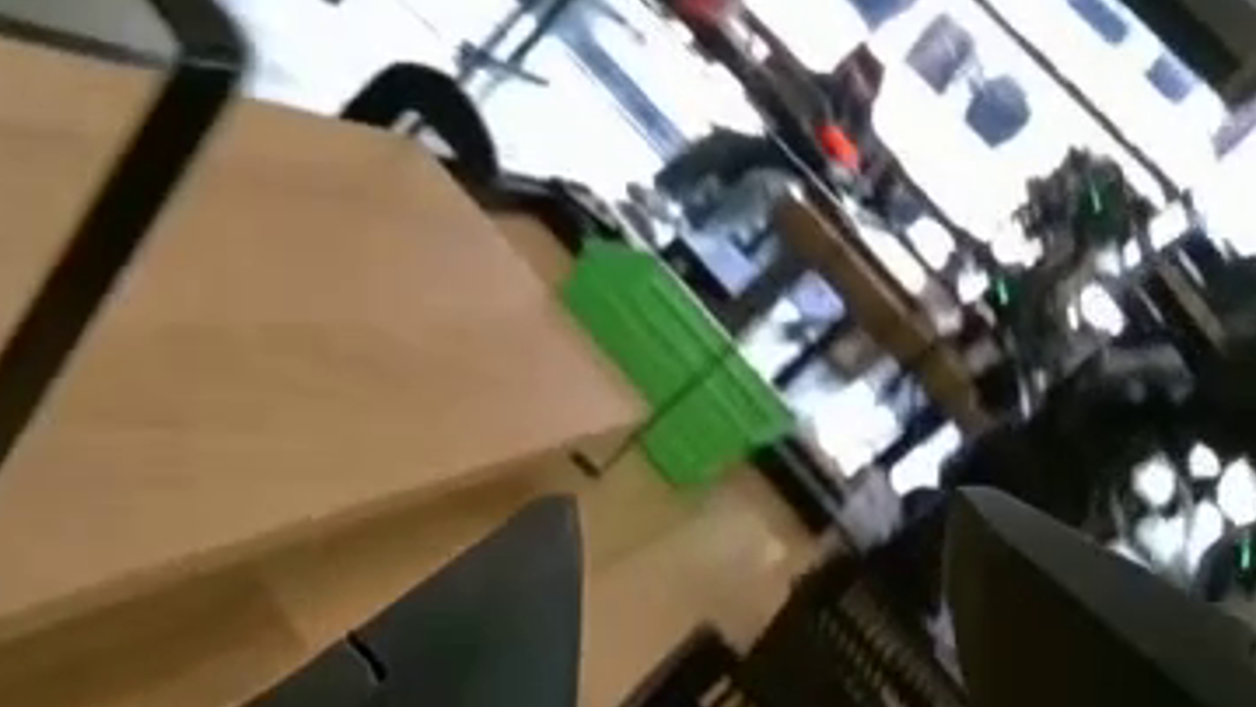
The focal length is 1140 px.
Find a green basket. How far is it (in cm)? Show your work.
Location: (666, 372)
Opposite edges: (577, 253), (740, 463)
Size in the image = √((740 − 577)² + (463 − 253)²) = 266 px
Real size ≈ 15.1 cm
Depth = focal length × real size ÷ size in the image = 1140 × 15.1 ÷ 266 = 64.7 cm
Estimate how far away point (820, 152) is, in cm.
344.4
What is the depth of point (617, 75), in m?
3.618
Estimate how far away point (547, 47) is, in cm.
365.5
